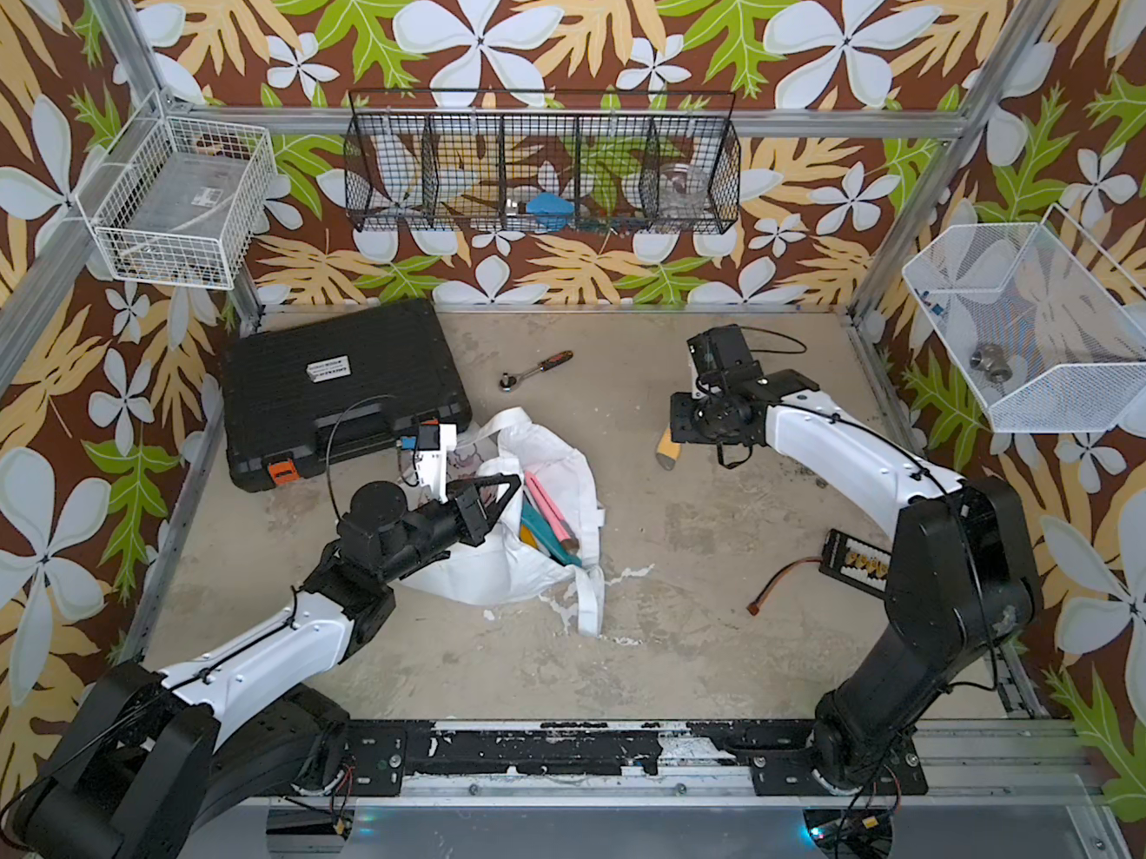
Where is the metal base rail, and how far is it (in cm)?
(432, 758), 76.5 cm
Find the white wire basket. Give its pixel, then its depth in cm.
(181, 199), 86.5 cm
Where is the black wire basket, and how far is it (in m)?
(433, 175), 1.005 m
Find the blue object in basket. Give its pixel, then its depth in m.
(553, 211), 0.961 m
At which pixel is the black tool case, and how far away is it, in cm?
(305, 394), 102.2 cm
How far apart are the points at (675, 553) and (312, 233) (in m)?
0.812
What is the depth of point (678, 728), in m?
0.785
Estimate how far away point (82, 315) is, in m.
0.792
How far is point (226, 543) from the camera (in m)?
0.941
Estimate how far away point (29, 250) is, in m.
0.701
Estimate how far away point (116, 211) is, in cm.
80.5
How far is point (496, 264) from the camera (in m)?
1.192
